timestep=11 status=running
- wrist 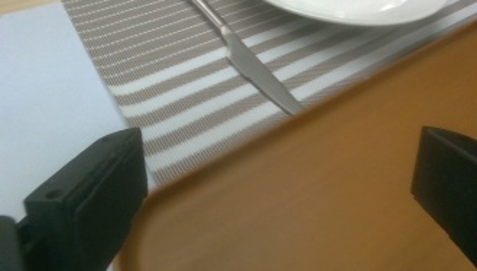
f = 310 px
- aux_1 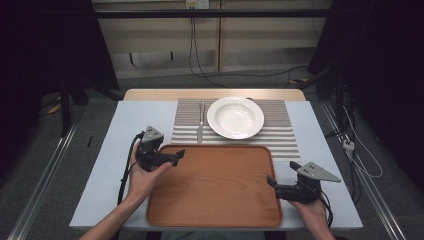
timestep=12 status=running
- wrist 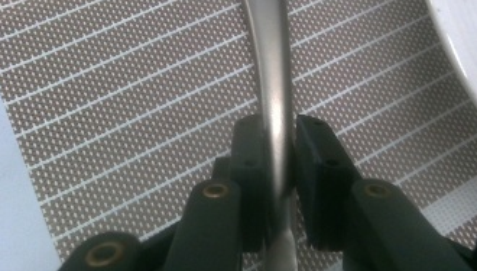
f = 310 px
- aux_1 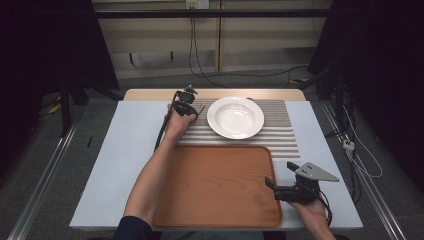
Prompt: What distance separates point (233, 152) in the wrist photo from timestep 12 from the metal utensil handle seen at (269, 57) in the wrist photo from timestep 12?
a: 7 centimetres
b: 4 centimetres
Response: b

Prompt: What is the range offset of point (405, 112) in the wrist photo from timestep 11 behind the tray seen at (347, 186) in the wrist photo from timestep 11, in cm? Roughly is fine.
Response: 4 centimetres

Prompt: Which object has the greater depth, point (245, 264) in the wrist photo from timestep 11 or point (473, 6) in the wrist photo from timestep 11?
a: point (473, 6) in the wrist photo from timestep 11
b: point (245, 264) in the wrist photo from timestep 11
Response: a

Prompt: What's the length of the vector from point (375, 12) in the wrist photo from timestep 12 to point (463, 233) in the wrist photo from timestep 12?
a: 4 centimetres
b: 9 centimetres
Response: b

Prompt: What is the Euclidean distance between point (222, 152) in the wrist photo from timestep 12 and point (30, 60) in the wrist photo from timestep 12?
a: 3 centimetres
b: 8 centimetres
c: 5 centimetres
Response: b

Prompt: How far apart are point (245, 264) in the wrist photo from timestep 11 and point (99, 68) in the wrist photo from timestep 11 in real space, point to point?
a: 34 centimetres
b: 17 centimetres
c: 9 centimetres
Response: b

